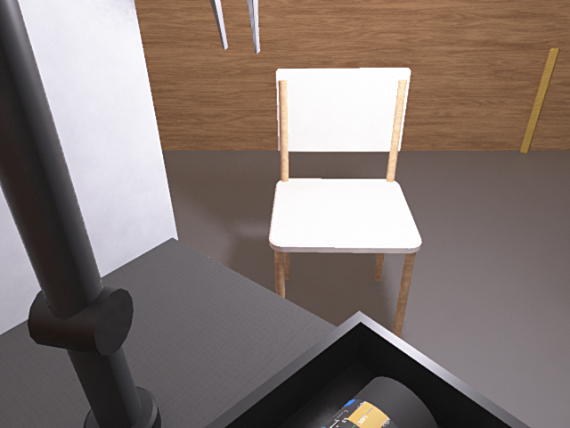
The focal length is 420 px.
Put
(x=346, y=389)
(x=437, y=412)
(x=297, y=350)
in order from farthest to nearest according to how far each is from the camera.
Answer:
(x=297, y=350) → (x=346, y=389) → (x=437, y=412)

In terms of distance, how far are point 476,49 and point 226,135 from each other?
167.1cm

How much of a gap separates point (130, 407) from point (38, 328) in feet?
0.46

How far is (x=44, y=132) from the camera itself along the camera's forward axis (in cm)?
28.8

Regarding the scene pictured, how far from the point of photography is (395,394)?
414mm

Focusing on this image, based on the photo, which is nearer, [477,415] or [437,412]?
[477,415]

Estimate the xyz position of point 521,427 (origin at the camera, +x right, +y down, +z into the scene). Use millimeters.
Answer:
(226, 204, 400)

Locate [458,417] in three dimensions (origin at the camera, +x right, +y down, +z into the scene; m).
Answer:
(0.187, 0.219, 0.450)

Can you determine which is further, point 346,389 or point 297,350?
point 297,350

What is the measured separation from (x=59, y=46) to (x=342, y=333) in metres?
0.52

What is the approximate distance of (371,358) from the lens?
52.9 centimetres

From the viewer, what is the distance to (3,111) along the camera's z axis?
26.6 cm

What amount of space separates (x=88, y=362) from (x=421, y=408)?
0.32m

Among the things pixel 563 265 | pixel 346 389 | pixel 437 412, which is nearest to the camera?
pixel 437 412

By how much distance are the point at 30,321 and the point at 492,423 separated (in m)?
0.45

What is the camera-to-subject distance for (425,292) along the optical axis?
167.8 centimetres

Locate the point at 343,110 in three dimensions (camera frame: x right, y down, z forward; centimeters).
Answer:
(19.2, -34.2, 137.9)

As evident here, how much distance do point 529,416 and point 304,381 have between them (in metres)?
1.09

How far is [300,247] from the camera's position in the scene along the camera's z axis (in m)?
1.19

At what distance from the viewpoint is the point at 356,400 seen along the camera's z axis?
1.384 ft

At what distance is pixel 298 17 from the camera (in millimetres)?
2487

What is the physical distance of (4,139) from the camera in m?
0.27

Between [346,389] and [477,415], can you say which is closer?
[477,415]
